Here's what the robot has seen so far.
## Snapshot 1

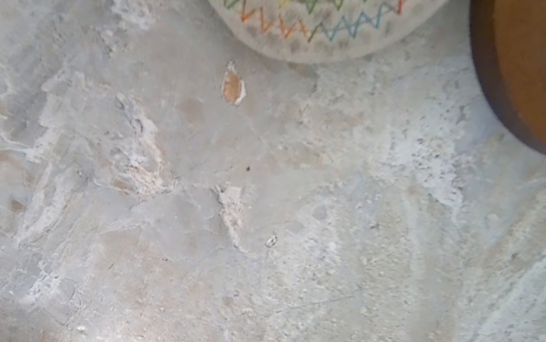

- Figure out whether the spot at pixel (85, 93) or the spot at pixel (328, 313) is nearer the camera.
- The spot at pixel (85, 93)
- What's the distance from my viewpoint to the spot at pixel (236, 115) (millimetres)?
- 165 mm
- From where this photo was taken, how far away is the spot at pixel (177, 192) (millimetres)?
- 164 mm
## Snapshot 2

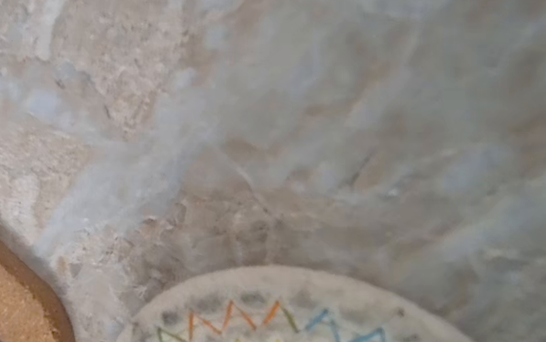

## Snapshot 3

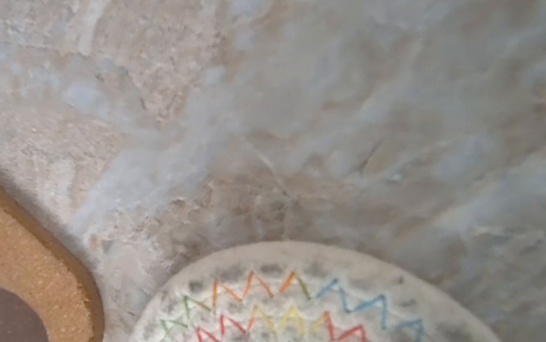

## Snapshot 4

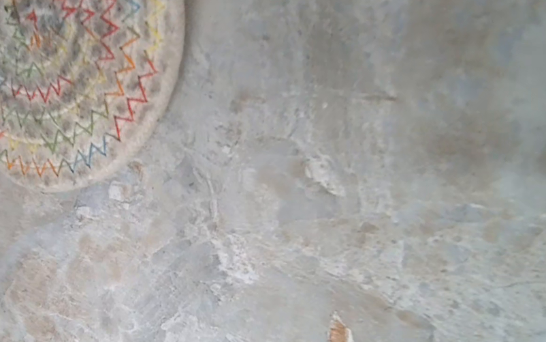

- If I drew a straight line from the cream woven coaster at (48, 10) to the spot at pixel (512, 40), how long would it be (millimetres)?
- 141 mm
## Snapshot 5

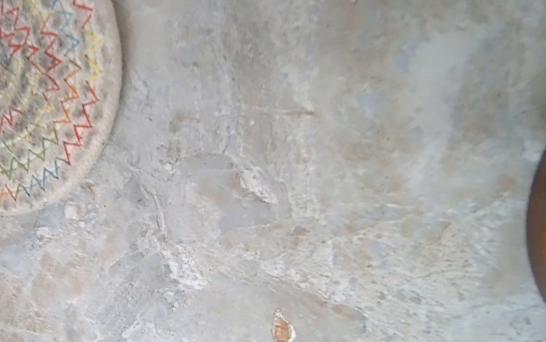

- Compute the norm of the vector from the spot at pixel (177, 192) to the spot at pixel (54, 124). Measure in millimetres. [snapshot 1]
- 49 mm
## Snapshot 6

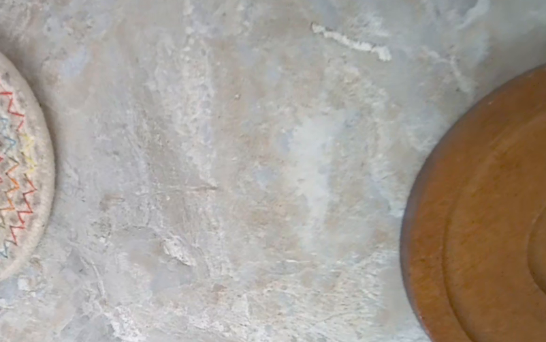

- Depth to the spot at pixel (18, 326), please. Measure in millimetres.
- 183 mm
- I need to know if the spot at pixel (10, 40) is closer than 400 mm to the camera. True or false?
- True
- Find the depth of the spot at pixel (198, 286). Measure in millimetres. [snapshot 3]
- 112 mm
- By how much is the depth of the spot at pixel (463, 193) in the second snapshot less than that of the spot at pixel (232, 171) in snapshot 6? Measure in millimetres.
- 86 mm
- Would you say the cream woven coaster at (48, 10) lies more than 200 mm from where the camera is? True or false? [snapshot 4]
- False
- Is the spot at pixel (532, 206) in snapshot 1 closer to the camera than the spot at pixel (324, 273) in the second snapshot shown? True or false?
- False
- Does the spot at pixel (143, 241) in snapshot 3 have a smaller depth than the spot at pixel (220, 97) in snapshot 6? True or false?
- True
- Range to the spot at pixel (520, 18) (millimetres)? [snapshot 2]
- 87 mm
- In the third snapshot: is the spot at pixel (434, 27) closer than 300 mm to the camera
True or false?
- True
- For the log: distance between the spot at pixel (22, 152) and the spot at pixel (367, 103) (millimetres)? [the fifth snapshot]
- 125 mm
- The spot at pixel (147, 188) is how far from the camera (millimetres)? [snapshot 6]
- 177 mm
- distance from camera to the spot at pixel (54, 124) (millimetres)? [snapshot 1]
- 150 mm
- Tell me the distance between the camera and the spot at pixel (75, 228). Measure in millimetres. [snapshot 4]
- 168 mm
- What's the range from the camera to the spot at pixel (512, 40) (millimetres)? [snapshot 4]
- 150 mm
